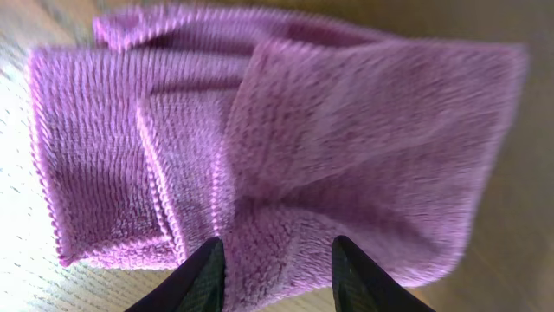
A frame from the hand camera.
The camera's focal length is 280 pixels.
The fingertips would come level with the soft orchid-purple microfibre cloth at (272, 129) after a forward move of 0.039 meters.
The TCP must translate sideways to align with the soft orchid-purple microfibre cloth at (272, 129), by 0.001 meters to the left.
In the wrist camera frame, the gripper points at the soft orchid-purple microfibre cloth at (272, 129) by going up.
